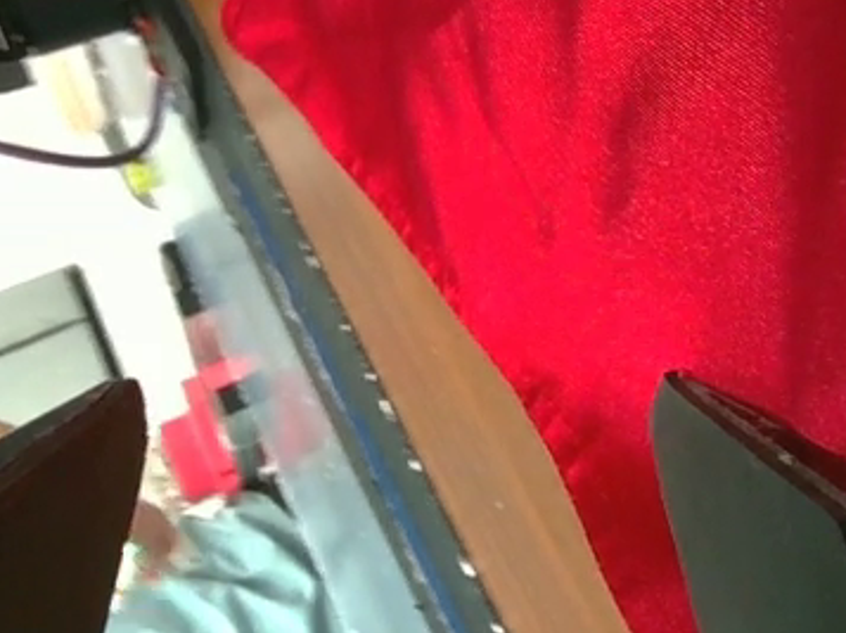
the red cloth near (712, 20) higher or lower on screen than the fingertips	Higher
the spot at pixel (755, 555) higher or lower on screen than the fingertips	Lower
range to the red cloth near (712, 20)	11 cm
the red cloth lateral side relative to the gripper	Right
